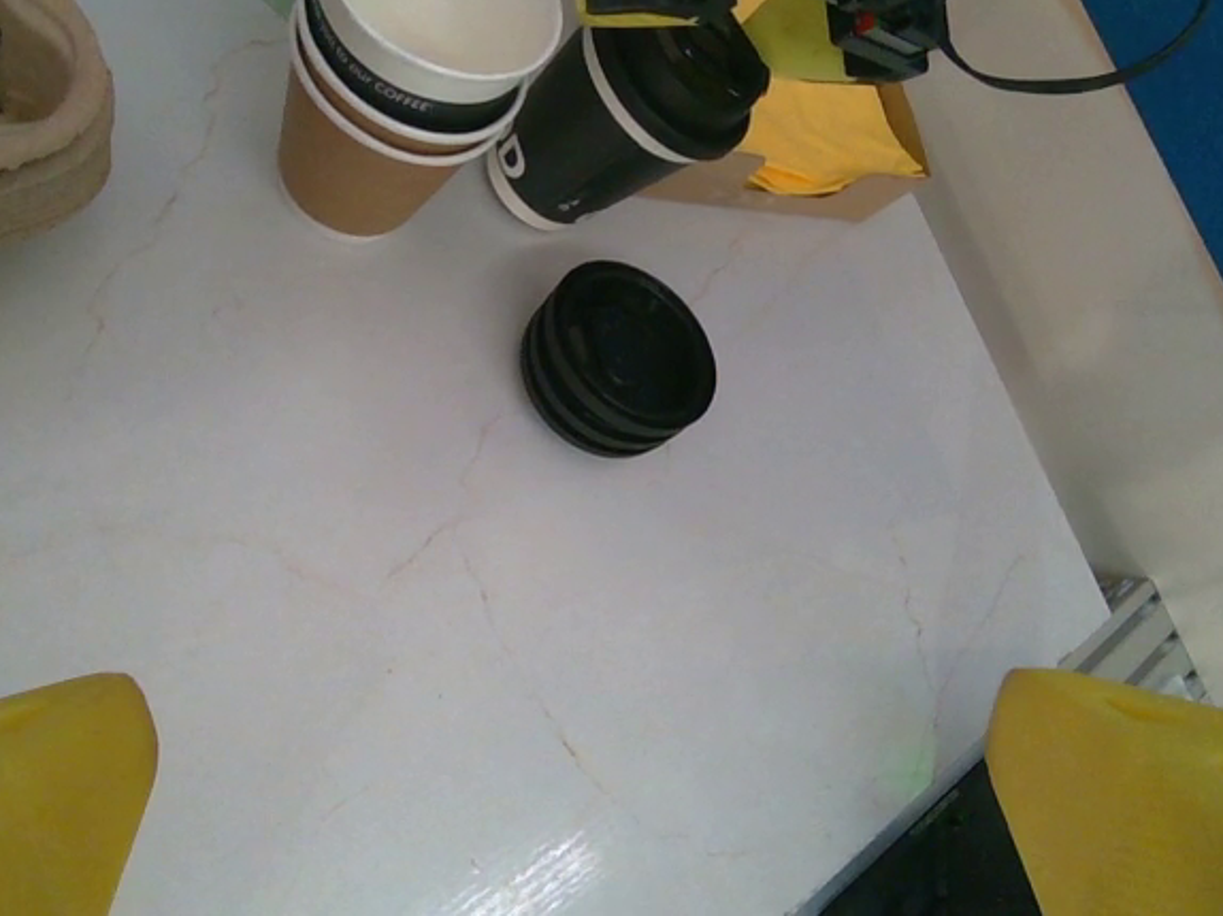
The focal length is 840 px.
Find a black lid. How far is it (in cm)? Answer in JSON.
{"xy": [618, 361], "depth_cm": 39.6}
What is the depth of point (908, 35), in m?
0.30
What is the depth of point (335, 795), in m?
0.31
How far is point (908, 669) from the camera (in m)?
0.47
